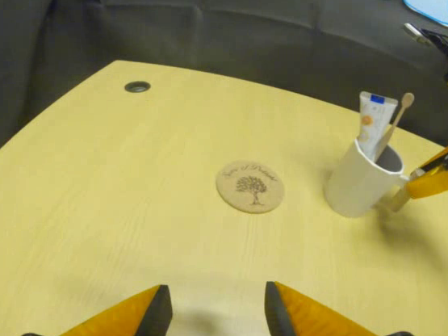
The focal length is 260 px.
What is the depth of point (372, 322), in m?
0.235
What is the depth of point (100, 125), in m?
0.428
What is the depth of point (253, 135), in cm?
47.1
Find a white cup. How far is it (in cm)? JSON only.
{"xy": [361, 182], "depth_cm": 31.1}
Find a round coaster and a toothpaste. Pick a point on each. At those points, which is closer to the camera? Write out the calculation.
Round coaster: at (249, 184), depth ≈ 37.8 cm
Toothpaste: at (378, 105), depth ≈ 28.2 cm
Comparison: 28.2 < 37.8
Answer: toothpaste
